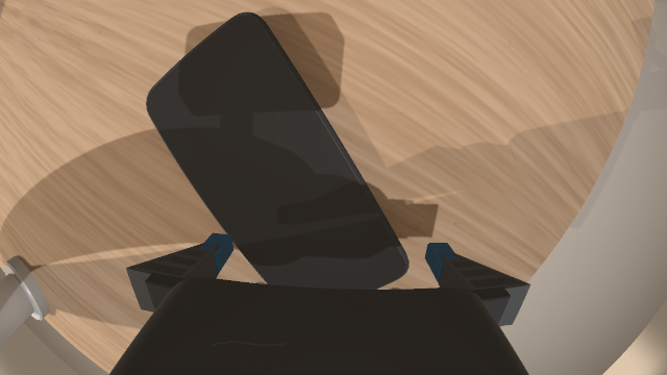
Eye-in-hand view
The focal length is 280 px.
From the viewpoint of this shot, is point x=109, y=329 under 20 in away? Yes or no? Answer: yes
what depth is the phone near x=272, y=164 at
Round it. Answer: 5 in
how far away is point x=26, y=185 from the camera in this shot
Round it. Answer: 6 in
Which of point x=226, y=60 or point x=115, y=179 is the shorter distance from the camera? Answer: point x=226, y=60
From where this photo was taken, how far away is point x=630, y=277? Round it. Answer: 48 in
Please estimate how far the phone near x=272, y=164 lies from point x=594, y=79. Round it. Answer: 8 in
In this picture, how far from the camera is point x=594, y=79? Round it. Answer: 4 in
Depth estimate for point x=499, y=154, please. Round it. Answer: 5 in
